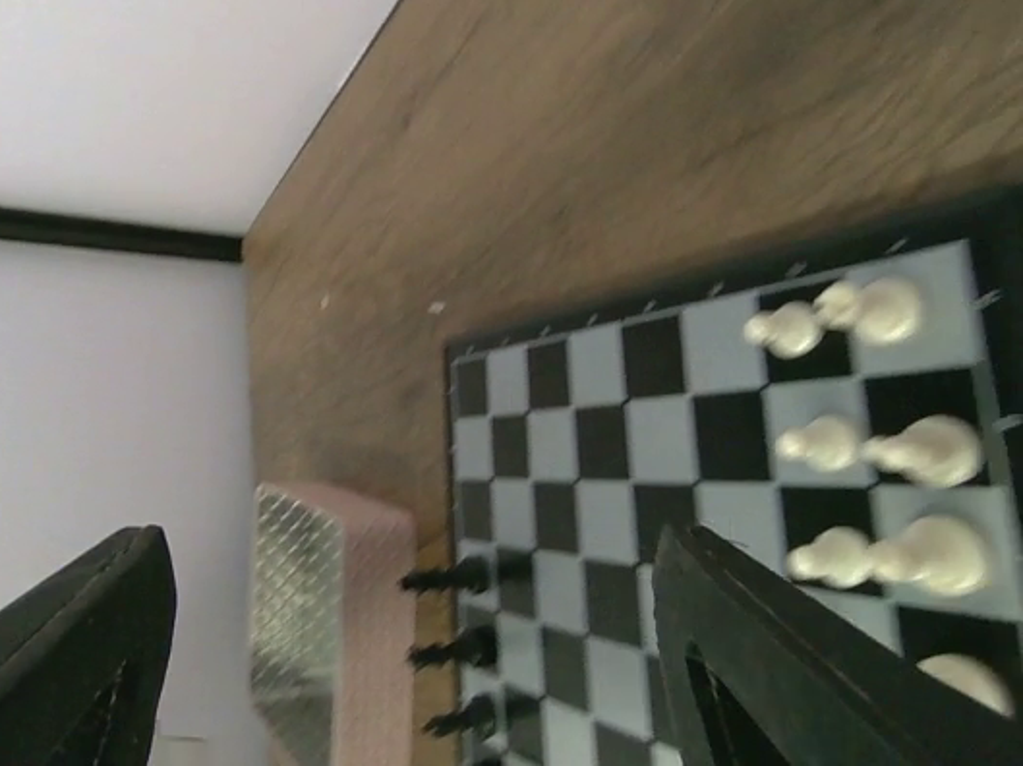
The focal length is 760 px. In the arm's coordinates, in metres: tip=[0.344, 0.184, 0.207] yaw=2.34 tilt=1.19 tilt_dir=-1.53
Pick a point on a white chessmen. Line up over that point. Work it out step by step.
White chessmen: at (938, 455)
Going straight down, the gripper lands: right of the picture
Offset right in the picture ≈ -0.024 m
Offset up in the picture ≈ 0.018 m
Picture right, in the arm's axes = (cos(yaw), sin(yaw)) = (cos(2.34), sin(2.34)) = (-0.696, 0.718)
Picture up, in the arm's axes = (-sin(yaw), cos(yaw)) = (-0.718, -0.696)
Move = offset right × picture right + offset up × picture up = -0.024 × (-0.696, 0.718) + 0.018 × (-0.718, -0.696) = (0.004, -0.030) m
Target = tip + move = (0.344, 0.184) + (0.004, -0.030) = (0.348, 0.154) m
Length of the move = √(0.004² + (-0.030)²) = 0.030 m
Lined up before the move (within 0.02 m)? 0.030 ≥ 0.02, so no
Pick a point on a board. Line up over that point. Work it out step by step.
Board: at (608, 422)
Going straight down, the gripper lands: right of the picture
Offset right in the picture ≈ -0.153 m
Offset up in the picture ≈ 0.034 m
Picture right, in the arm's axes = (cos(yaw), sin(yaw)) = (cos(2.34), sin(2.34)) = (-0.696, 0.718)
Picture up, in the arm's axes = (-sin(yaw), cos(yaw)) = (-0.718, -0.696)
Move = offset right × picture right + offset up × picture up = -0.153 × (-0.696, 0.718) + 0.034 × (-0.718, -0.696) = (0.082, -0.134) m
Target = tip + move = (0.344, 0.184) + (0.082, -0.134) = (0.426, 0.050) m
Length of the move = √(0.082² + (-0.134)²) = 0.157 m
Lined up before the move (within 0.02 m)? 0.157 ≥ 0.02, so no
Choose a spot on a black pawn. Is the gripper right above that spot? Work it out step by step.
Black pawn: at (474, 648)
Going straight down, the gripper lands: right of the picture
Offset right in the picture ≈ -0.249 m
Offset up in the picture ≈ -0.071 m
Picture right, in the arm's axes = (cos(yaw), sin(yaw)) = (cos(2.34), sin(2.34)) = (-0.696, 0.718)
Picture up, in the arm's axes = (-sin(yaw), cos(yaw)) = (-0.718, -0.696)
Move = offset right × picture right + offset up × picture up = -0.249 × (-0.696, 0.718) + (-0.071) × (-0.718, -0.696) = (0.224, -0.129) m
Target = tip + move = (0.344, 0.184) + (0.224, -0.129) = (0.568, 0.055) m
Length of the move = √(0.224² + (-0.129)²) = 0.258 m
Lined up (within 0.02 m)? 0.258 ≥ 0.02, so no
